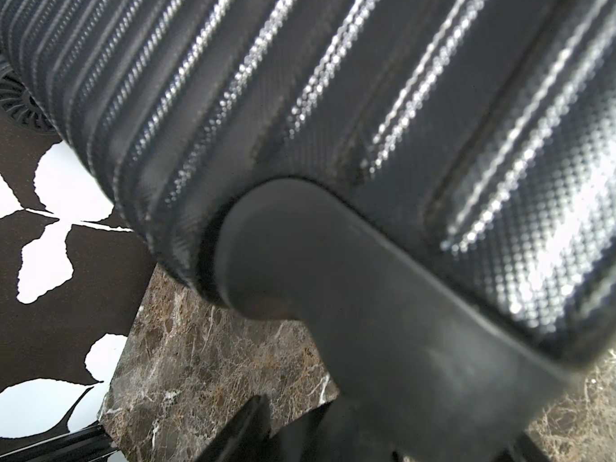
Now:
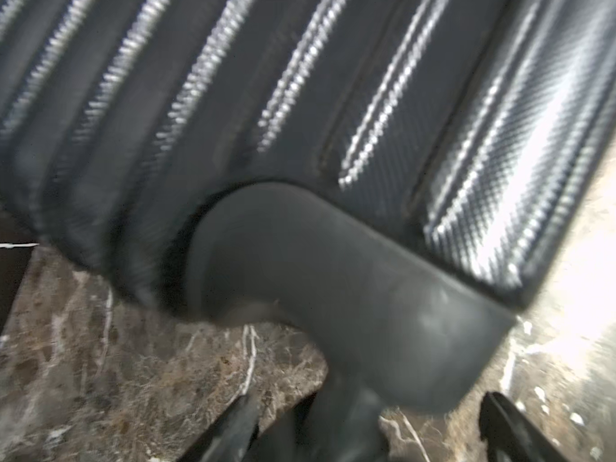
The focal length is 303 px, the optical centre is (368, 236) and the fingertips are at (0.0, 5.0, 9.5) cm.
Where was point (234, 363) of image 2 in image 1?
[316, 356]
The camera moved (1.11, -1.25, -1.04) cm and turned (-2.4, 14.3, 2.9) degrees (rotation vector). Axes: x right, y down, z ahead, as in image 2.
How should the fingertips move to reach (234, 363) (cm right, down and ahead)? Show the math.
Same point in image 1: (316, 356)
Lens distortion: small, but non-square pixels can throw off triangulation
Estimated depth ≈ 29.6 cm
Right of the camera ≈ -13.1 cm
Down from the camera ≈ 11.7 cm
Offset = (right, down, depth) - fingertips = (-13.1, 11.7, 29.6) - (0.0, 5.0, 9.5) = (-13.1, 6.7, 20.1) cm
Would the fingertips close on that exact spot? no
